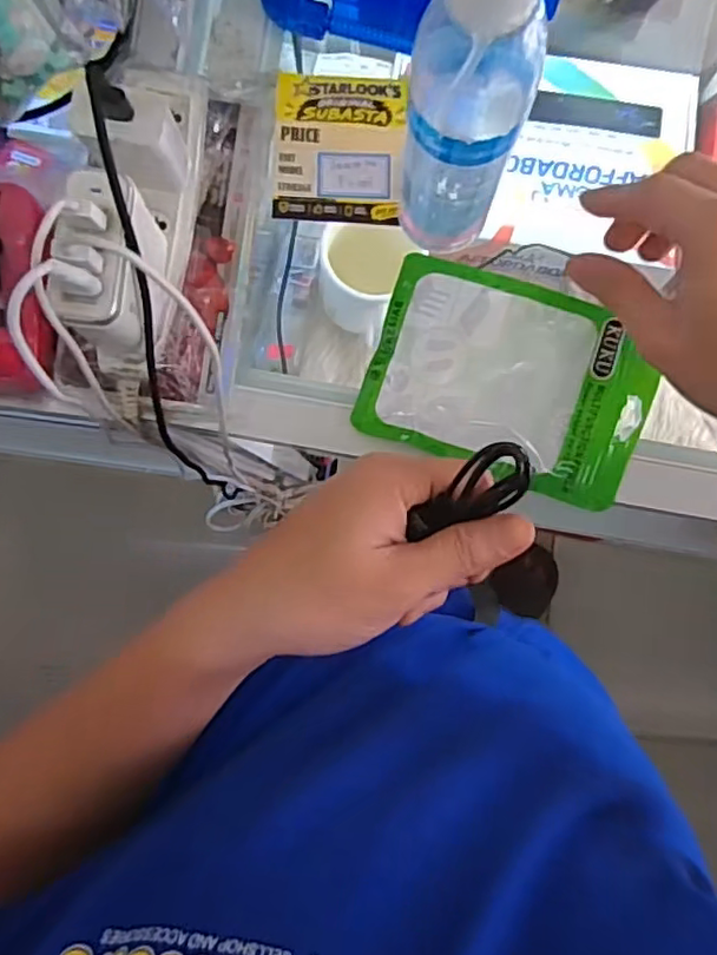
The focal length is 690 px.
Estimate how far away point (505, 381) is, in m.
0.360
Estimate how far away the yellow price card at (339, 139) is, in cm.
37.7
